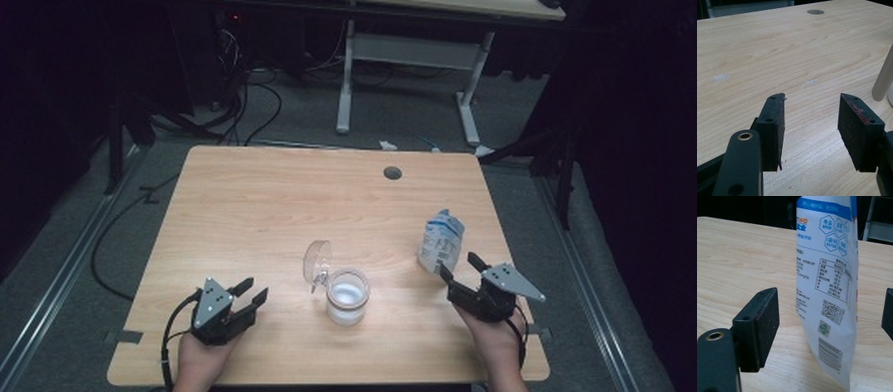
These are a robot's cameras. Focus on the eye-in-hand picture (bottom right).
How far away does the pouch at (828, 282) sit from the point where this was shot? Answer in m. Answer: 0.132m or so.
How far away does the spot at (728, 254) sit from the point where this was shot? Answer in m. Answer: 0.421m or so.
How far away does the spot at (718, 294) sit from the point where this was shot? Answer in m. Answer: 0.303m or so.
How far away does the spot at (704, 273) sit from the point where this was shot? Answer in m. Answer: 0.358m or so.
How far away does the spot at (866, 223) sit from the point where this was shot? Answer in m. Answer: 1.488m or so.
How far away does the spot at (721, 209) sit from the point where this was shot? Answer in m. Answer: 1.290m or so.
